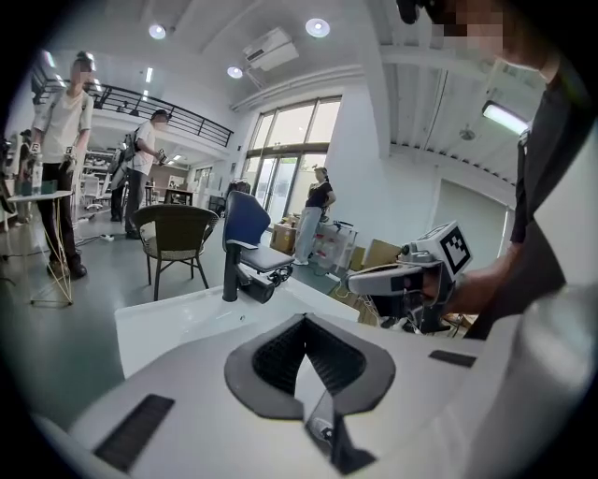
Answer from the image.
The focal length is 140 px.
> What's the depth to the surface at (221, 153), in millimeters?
4494
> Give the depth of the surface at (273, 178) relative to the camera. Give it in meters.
4.077
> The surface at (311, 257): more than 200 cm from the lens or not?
Yes.
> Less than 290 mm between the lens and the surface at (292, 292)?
No.
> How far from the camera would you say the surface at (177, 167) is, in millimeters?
4208
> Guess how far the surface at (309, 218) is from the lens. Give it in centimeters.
223.5
